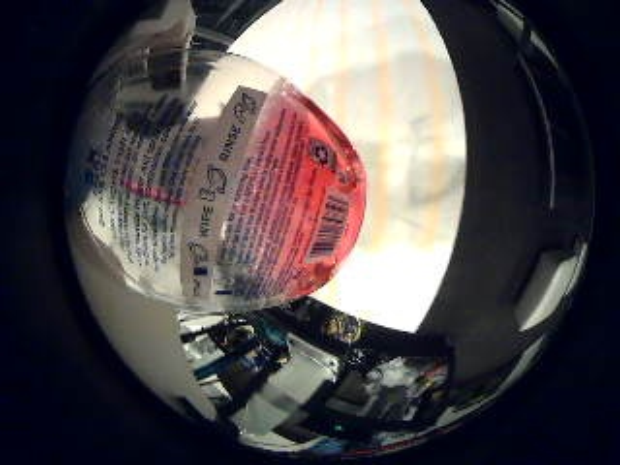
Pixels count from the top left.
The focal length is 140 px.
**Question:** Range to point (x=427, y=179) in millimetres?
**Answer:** 159 mm.

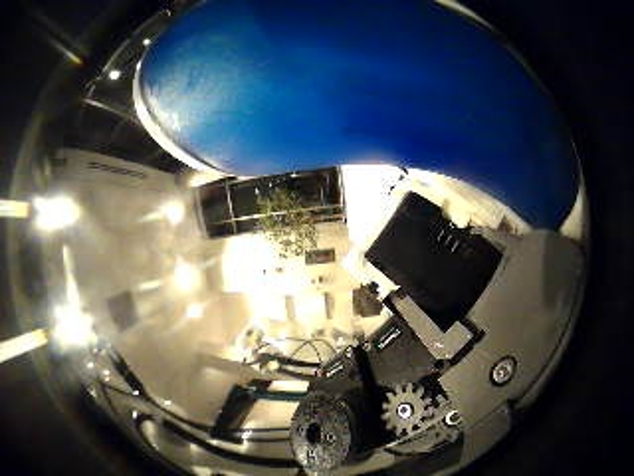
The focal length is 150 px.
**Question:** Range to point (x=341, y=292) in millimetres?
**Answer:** 3336 mm.

